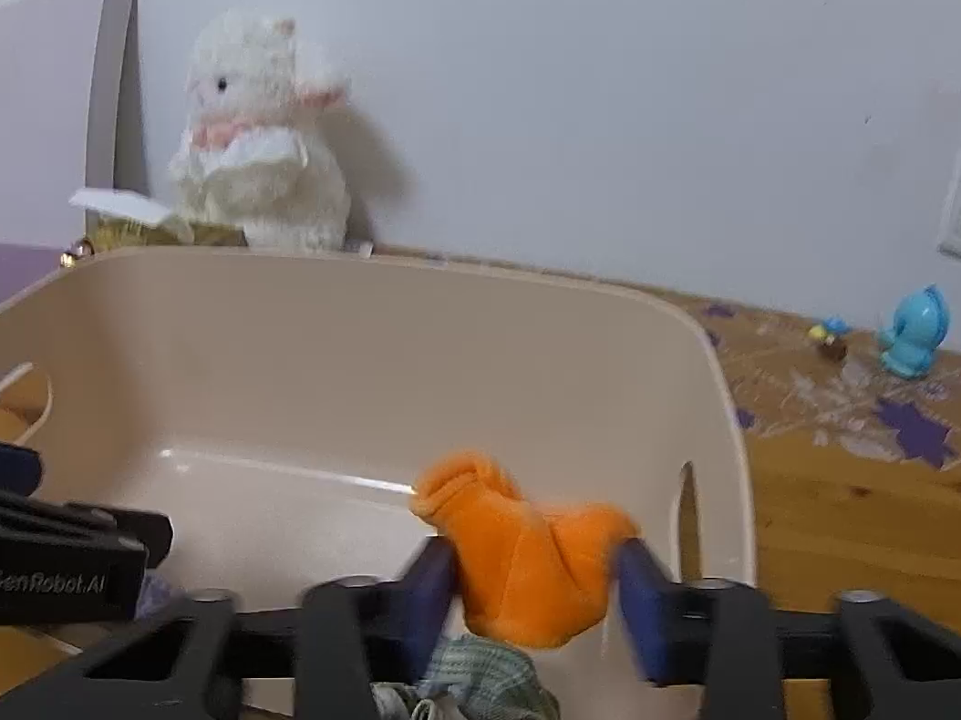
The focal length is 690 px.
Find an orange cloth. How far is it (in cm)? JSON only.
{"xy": [532, 570], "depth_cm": 12.9}
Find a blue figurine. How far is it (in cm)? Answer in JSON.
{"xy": [922, 319], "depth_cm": 45.4}
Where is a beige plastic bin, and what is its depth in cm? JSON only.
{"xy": [268, 401], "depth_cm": 31.7}
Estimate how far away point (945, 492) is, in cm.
36.3
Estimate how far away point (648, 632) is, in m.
0.099
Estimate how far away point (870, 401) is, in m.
0.445
